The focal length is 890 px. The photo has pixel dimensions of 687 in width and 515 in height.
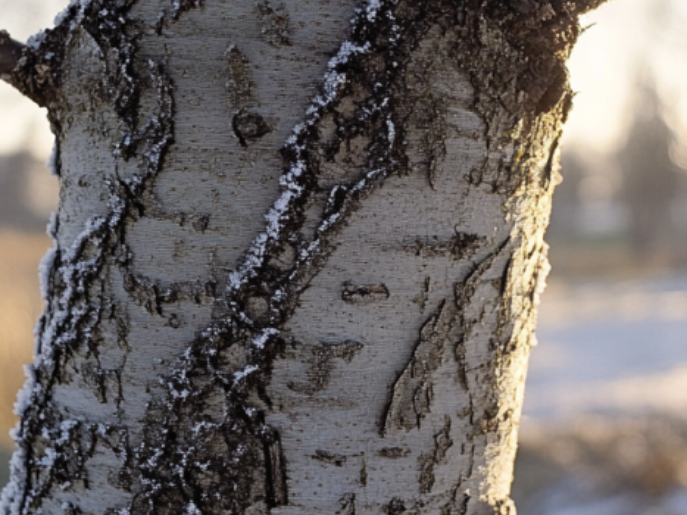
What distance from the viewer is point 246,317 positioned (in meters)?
0.78

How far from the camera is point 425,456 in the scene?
807mm

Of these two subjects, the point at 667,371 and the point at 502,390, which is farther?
the point at 667,371

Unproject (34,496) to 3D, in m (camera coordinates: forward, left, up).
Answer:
(0.90, 0.29, -0.23)

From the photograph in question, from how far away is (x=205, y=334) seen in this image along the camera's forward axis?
2.60 feet

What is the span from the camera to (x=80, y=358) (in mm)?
863

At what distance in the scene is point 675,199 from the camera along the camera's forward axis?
39095 mm

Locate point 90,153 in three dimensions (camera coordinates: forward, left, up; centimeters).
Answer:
(88, 22, 9)

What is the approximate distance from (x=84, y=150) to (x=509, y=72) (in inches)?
15.7

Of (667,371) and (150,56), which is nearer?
(150,56)

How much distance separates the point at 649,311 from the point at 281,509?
15672 mm

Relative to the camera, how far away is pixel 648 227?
32.1 meters

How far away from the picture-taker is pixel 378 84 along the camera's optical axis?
0.77m

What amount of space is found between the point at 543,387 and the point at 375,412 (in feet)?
27.7

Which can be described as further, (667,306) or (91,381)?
(667,306)

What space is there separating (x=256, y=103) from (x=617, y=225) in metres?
54.0

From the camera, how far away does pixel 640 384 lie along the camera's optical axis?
8.50 meters

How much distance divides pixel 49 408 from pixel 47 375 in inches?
1.2

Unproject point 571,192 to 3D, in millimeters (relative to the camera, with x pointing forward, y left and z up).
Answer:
(45301, -11809, 3428)

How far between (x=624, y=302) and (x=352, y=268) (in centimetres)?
1744

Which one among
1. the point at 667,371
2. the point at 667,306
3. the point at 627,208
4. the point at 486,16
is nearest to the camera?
the point at 486,16

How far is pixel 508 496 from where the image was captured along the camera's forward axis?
3.04 ft

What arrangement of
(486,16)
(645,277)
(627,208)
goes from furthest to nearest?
(627,208) > (645,277) > (486,16)
